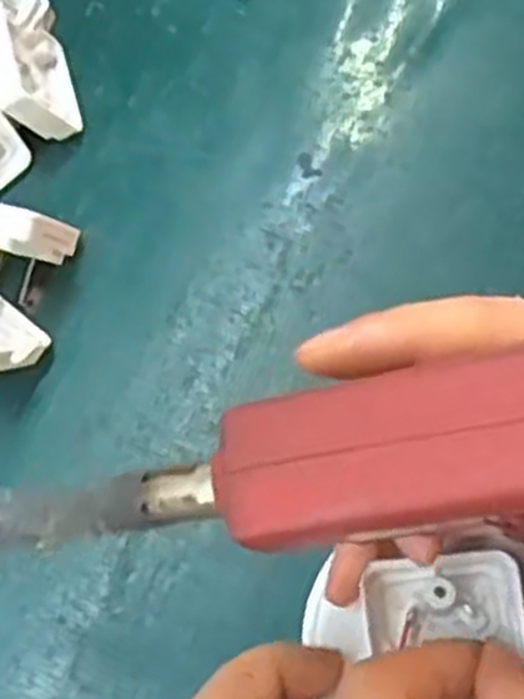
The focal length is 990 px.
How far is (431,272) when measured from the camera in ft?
1.180

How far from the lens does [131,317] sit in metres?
0.360

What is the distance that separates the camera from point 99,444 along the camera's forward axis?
1.114ft

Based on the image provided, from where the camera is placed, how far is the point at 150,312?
0.360 m

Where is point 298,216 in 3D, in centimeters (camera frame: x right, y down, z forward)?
(1.4, -5.1, 37.1)

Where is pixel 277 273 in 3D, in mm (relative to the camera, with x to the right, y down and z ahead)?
(6, -28, 362)

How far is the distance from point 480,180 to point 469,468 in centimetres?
22.5

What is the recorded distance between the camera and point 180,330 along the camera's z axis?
35.6cm

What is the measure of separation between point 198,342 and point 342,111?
111 mm

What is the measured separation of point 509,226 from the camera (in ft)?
1.197

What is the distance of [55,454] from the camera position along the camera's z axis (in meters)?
0.339

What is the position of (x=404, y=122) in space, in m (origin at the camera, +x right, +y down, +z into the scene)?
(0.056, -0.090, 0.385)

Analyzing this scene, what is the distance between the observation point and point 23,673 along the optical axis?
1.031 feet

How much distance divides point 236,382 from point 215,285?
0.128ft

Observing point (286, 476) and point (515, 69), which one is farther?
point (515, 69)

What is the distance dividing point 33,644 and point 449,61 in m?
0.267

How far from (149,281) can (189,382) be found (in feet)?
0.144

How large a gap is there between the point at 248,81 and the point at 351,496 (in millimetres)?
254

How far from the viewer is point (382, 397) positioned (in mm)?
181
